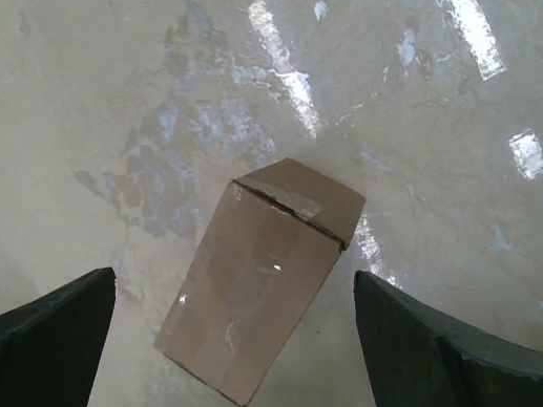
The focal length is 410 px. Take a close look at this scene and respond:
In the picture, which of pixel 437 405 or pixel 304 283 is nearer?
pixel 437 405

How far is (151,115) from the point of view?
30.6 cm

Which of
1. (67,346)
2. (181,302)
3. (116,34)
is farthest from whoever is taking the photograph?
(116,34)

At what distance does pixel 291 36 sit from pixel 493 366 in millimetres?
243

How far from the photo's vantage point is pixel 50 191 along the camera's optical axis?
0.35 m

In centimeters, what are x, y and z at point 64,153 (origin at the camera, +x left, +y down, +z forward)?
(17.2, -4.2, 33.4)

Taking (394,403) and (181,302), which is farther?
(181,302)

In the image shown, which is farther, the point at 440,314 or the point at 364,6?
the point at 364,6

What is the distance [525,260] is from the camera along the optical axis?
10.22 inches

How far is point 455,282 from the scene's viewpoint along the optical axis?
0.27 meters

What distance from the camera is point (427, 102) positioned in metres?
0.26

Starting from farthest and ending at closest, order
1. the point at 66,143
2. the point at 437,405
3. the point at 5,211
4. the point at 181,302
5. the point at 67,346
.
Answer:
the point at 5,211, the point at 66,143, the point at 181,302, the point at 67,346, the point at 437,405

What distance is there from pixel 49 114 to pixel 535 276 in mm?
374

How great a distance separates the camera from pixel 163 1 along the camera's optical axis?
0.28 m

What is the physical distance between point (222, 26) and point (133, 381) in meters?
0.31

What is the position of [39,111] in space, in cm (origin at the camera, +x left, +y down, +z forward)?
(19.3, -7.6, 33.1)

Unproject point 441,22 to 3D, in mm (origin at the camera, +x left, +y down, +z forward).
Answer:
(-100, -106, 245)

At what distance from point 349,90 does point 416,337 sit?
0.662 ft

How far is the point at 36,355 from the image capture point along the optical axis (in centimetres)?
9.0

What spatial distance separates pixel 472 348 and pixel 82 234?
0.34 metres

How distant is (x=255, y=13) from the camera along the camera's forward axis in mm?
270

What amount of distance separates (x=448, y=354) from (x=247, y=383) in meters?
0.15

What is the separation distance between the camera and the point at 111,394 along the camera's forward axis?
37.9 cm
